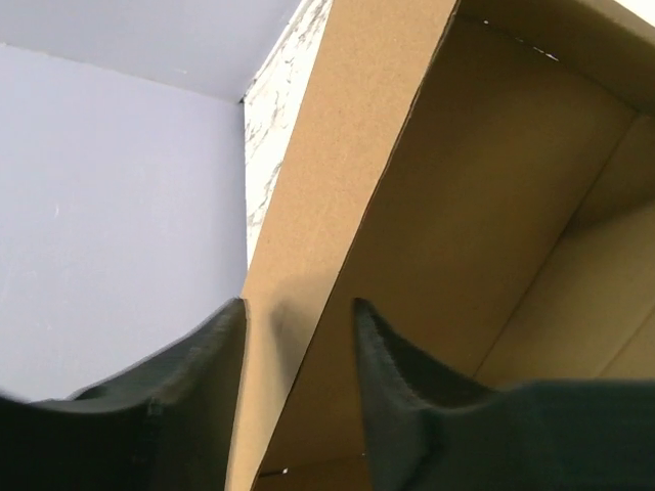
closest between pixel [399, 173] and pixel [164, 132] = Pixel [399, 173].
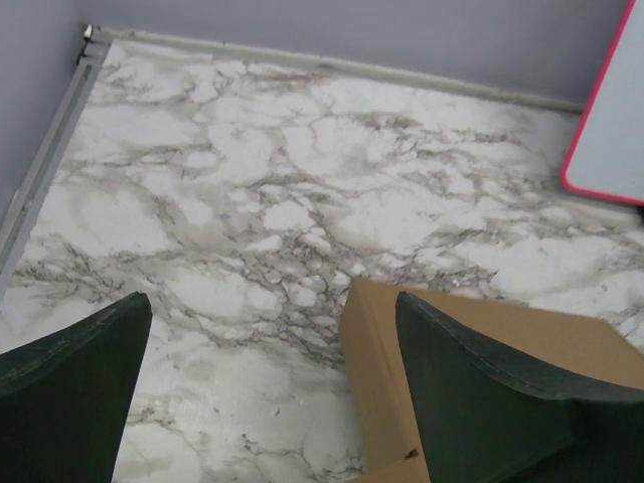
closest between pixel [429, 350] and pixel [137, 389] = Pixel [429, 350].
